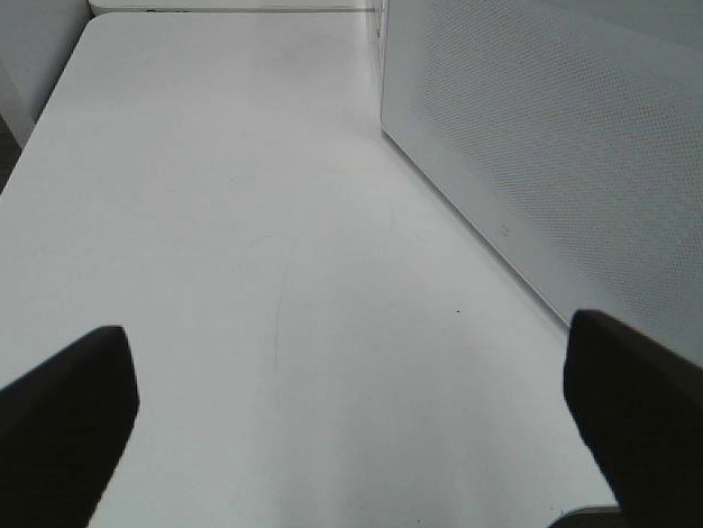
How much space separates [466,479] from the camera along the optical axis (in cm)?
35.7

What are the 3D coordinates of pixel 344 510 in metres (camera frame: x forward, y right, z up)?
(0.344, -0.004, -0.149)

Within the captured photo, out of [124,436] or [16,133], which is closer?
[124,436]

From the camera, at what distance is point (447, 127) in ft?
1.443

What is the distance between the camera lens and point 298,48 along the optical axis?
2.104ft

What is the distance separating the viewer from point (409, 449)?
1.202 feet

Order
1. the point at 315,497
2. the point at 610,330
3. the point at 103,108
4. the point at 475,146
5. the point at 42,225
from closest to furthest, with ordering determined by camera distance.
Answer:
the point at 610,330, the point at 315,497, the point at 475,146, the point at 42,225, the point at 103,108

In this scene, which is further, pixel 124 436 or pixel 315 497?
pixel 315 497

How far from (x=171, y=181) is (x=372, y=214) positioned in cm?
18.8

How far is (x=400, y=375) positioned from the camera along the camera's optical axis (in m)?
0.397

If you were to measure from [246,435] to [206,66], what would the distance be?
42.6 centimetres

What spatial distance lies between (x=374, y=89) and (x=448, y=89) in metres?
0.194

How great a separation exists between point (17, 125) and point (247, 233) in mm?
295

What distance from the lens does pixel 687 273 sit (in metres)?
0.298

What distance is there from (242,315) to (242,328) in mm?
12

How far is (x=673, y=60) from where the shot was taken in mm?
257

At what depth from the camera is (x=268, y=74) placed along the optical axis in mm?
610

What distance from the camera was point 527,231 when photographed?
1.332ft

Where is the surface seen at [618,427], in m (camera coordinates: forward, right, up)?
(0.104, 0.049, -0.030)

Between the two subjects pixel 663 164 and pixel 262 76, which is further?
pixel 262 76

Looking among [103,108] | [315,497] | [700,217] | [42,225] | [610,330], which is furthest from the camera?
[103,108]

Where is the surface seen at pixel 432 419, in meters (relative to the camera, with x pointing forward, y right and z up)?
(0.379, 0.055, -0.104)

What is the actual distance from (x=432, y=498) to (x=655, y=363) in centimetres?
28.5
